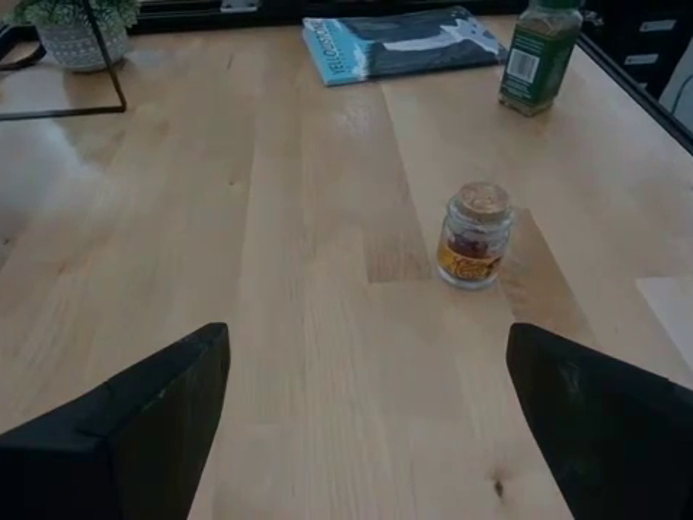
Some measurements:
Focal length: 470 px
**Question:** Follow the gripper's pointing line: does it get within 50 millimetres of the small cork-topped jar at [474, 236]?
A) No B) Yes
**Answer:** A

**Question:** need to line up on the green-topped jar at [539, 54], how much each way
A) 175 millimetres left and 91 millimetres down B) 175 millimetres left and 91 millimetres up C) 175 millimetres right and 91 millimetres down D) 175 millimetres right and 91 millimetres up
**Answer:** D

**Question:** How far ahead of the fingertips is the green-topped jar at [539, 54], measured along the gripper's pointing direction?
A) 206 millimetres B) 353 millimetres
**Answer:** B

**Question:** if the hand moves 100 millimetres straight ahead, does it still fall short of the small cork-topped jar at [474, 236]
A) Yes B) No
**Answer:** A

